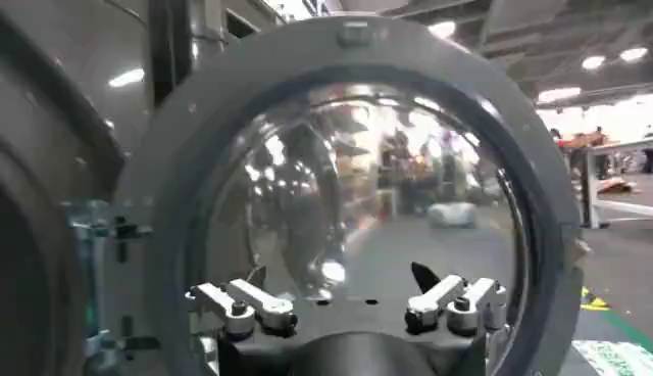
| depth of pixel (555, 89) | 766cm |
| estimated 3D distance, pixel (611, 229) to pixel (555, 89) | 521cm |
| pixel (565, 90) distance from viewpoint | 760cm |
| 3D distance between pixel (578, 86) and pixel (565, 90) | 24cm |
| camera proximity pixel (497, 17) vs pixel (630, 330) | pixel (630, 330) |
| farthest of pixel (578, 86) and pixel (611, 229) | pixel (578, 86) |
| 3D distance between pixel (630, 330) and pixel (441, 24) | 686cm |
